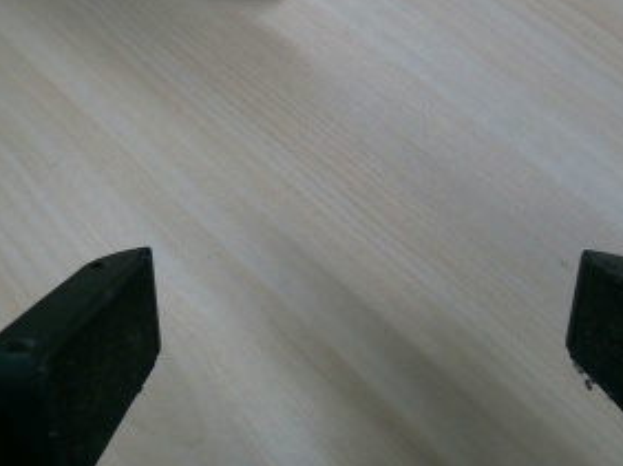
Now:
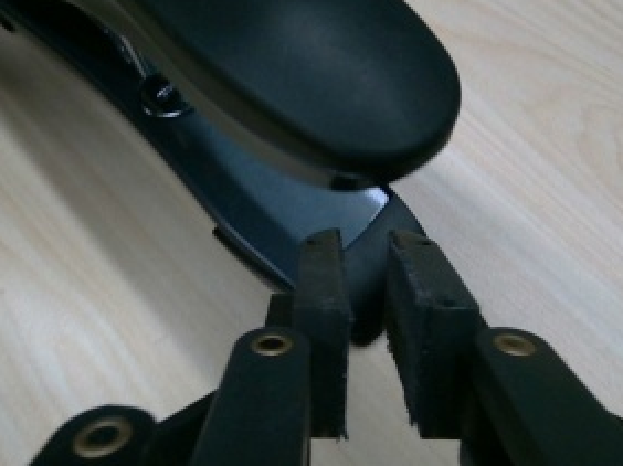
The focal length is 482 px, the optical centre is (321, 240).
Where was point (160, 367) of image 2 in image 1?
[57, 186]
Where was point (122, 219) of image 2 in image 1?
[17, 64]
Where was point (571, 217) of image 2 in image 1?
out of view
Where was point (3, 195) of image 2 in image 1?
out of view
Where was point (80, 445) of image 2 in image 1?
on the gripper
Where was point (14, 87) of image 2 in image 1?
out of view
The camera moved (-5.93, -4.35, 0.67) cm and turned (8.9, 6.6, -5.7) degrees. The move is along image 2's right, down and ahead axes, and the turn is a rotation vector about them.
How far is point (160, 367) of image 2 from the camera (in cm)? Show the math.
Match in image 1: (57, 186)
Lens distortion: small
With the camera's turn undone = (57, 186) rotated by (-8.9, -6.6, 5.7) degrees = (-14, 229)
Disparity in x = -14 - 160 = -174 px
Pixels from centre = -14 - 321 = -335 px
Depth = (focal length · move right - pixels from centre · move ahead) / disparity = (482 · (-5.93) - (-335) · 0.67) / (-174) = (-2858.26 - (-224.45)) / (-174) = -2633.81 / (-174) = 15.1 cm
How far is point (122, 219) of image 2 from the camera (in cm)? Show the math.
Match in image 1: (17, 64)
Lens distortion: small
With the camera's turn undone = (17, 64) rotated by (-8.9, -6.6, 5.7) degrees = (-32, 102)
Disparity in x = -32 - 122 = -154 px
Pixels from centre = -32 - 321 = -353 px
Depth = (focal length · move right - pixels from centre · move ahead) / disparity = (482 · (-5.93) - (-353) · 0.67) / (-154) = (-2858.26 - (-236.51)) / (-154) = -2621.75 / (-154) = 17.0 cm
